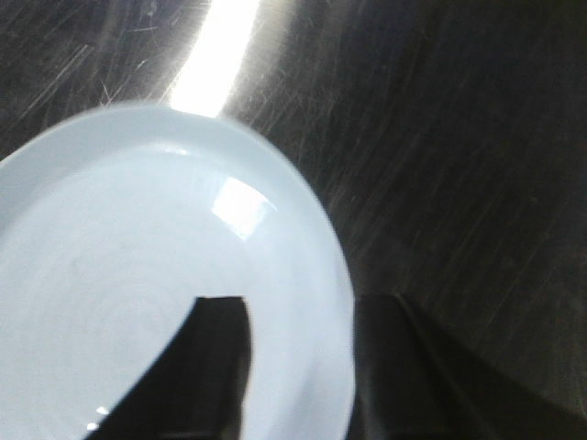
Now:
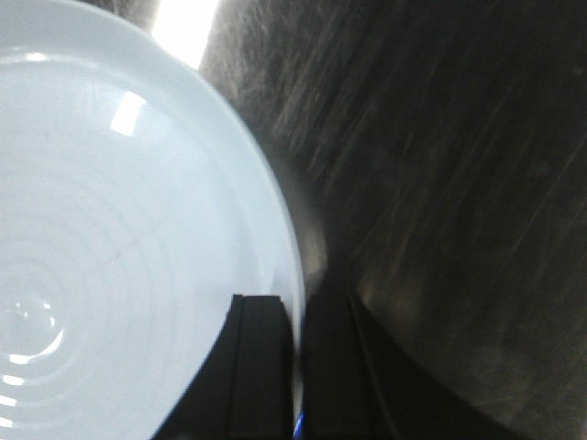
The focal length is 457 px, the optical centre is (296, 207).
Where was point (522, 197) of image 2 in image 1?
[496, 282]
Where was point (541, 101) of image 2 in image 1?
[509, 216]
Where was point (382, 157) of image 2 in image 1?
[398, 245]
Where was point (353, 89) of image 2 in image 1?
[379, 196]
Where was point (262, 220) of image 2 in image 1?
[310, 282]
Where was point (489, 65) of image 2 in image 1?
[474, 189]
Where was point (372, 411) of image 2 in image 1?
on the gripper
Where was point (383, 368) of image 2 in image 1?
on the gripper
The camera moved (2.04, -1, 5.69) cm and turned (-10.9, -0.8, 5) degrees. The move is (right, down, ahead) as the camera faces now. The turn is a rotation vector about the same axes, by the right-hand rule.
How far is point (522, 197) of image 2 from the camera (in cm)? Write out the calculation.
In image 1: (496, 282)
Lens distortion: small
Without the rotation = (496, 282) rotated by (10.9, 0.8, -5) degrees = (504, 177)
Disparity in y = 177 - 197 = -20 px
Pixels from centre = 177 - 207 = -30 px
Depth = (focal length · move down - pixels from centre · move ahead) / disparity = (457 · (-1) - (-30) · 5.69) / (-20) = (-457 - (-170.7)) / (-20) = -286.3 / (-20) = 14.3 cm
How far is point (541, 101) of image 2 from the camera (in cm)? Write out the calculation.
In image 1: (509, 216)
Lens distortion: small
Without the rotation = (509, 216) rotated by (10.9, 0.8, -5) degrees = (517, 109)
Disparity in x = 517 - 541 = -24 px
Pixels from centre = 517 - 296 = 221 px
Depth = (focal length · move right - pixels from centre · move ahead) / disparity = (457 · 2.04 - 221 · 5.69) / (-24) = (932.28 - 1257.49) / (-24) = -325.21 / (-24) = 13.6 cm
